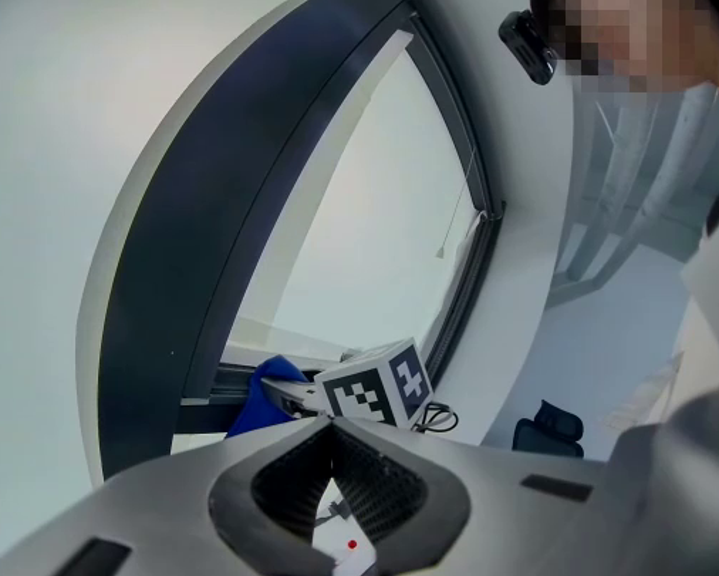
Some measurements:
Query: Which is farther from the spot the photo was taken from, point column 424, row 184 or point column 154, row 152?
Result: point column 424, row 184
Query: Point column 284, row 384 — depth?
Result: ~222 mm
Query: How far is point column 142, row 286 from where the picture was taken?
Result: ~107 mm
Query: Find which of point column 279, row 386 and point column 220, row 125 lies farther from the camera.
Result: point column 279, row 386
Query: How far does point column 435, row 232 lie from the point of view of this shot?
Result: ~637 mm
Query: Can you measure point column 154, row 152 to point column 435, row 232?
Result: ~654 mm
